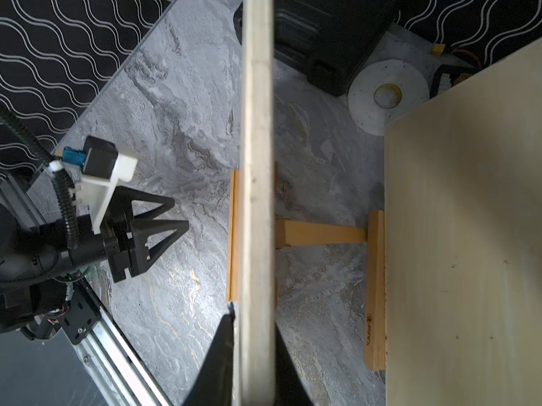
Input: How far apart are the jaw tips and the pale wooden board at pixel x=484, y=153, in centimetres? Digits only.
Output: 25.8
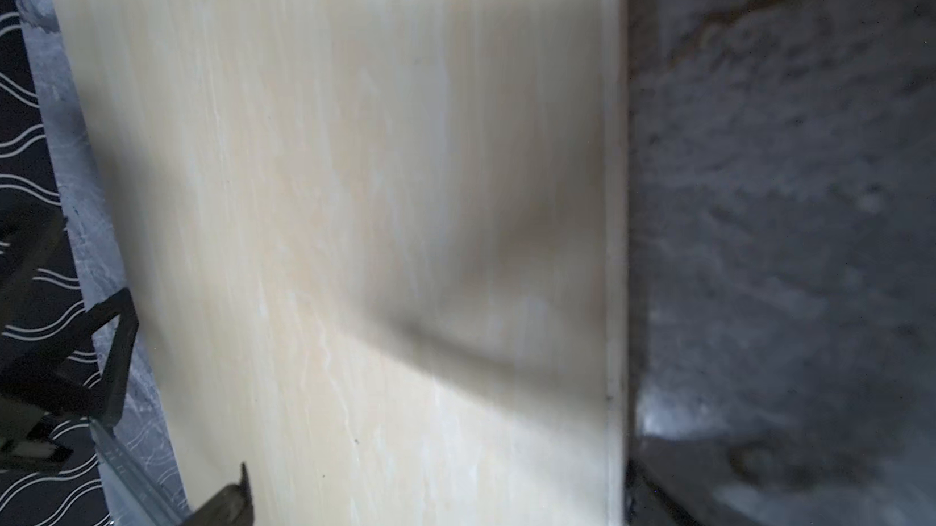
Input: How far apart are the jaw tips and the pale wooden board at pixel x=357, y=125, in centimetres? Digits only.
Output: 9.9
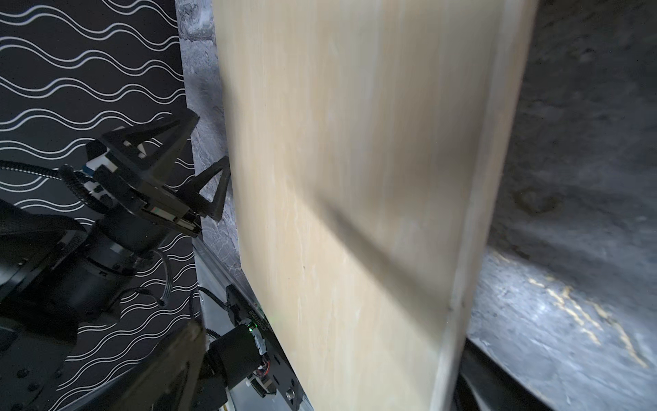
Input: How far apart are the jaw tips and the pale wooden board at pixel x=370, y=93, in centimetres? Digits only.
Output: 9.0
